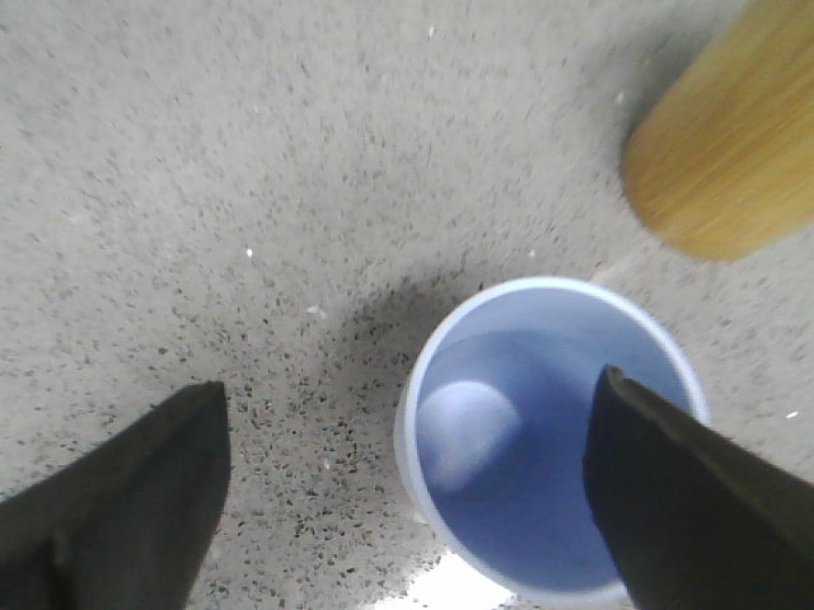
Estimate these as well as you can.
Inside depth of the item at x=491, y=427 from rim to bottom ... 10.6 cm
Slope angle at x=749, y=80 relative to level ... 89 deg
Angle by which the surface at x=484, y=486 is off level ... 12 deg
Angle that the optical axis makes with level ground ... 75 deg
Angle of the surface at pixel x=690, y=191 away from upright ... 3 deg
